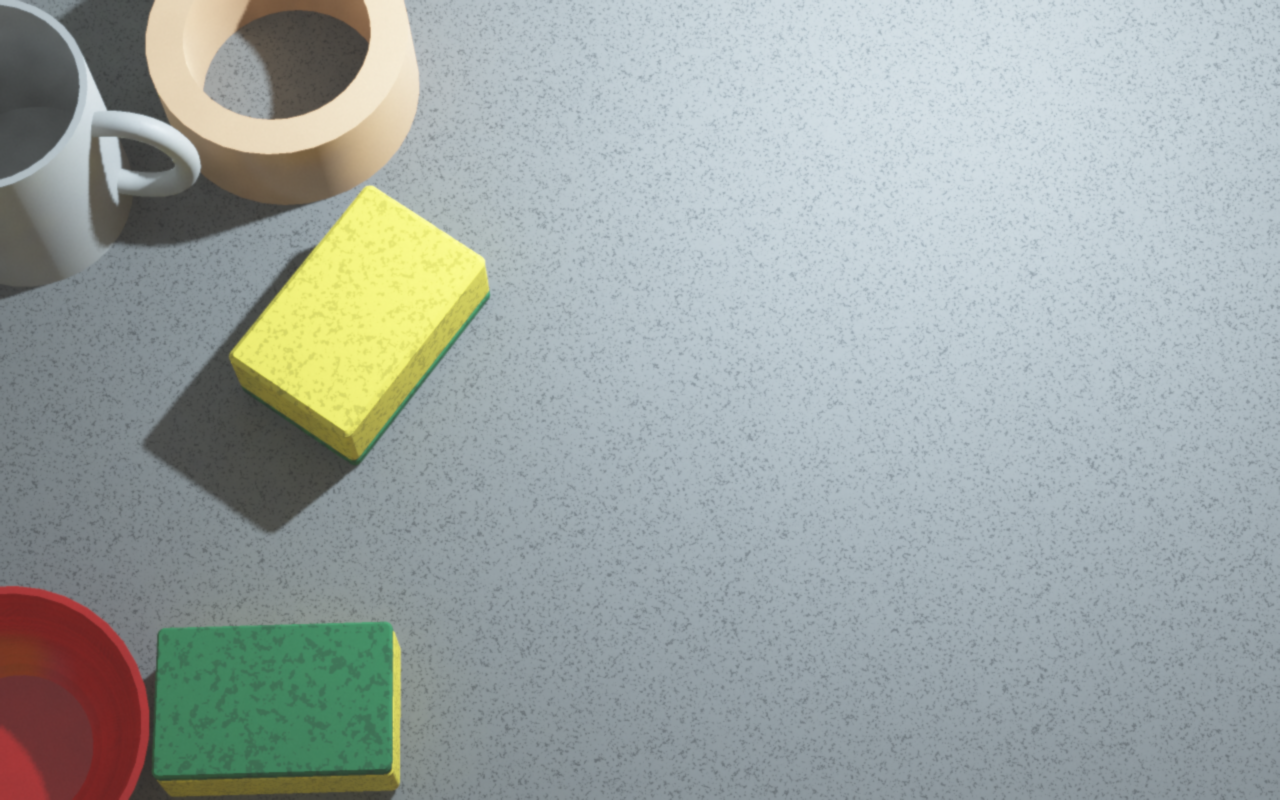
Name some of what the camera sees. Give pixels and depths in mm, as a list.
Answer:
- sponge [277,709]: 1012 mm

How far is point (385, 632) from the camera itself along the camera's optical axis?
1.02m

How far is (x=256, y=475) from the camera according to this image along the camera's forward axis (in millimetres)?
1080

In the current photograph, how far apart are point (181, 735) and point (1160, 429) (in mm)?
400

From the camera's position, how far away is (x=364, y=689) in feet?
3.33

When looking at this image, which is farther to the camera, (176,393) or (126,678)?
(176,393)

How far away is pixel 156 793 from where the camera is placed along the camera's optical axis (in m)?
1.04

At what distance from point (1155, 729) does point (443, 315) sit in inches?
12.51

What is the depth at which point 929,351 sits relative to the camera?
1.09 m

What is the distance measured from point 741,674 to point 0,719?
28.5 cm

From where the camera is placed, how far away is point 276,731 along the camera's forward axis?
1.01m

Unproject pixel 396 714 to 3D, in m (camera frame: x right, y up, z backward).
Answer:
(-0.092, -0.119, -1.028)

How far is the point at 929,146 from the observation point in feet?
3.70

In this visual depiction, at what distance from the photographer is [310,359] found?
1059 millimetres

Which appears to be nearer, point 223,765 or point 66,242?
point 223,765

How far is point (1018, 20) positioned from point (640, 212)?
0.597 feet

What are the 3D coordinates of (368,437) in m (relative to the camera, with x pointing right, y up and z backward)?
(-0.107, -0.015, -1.070)
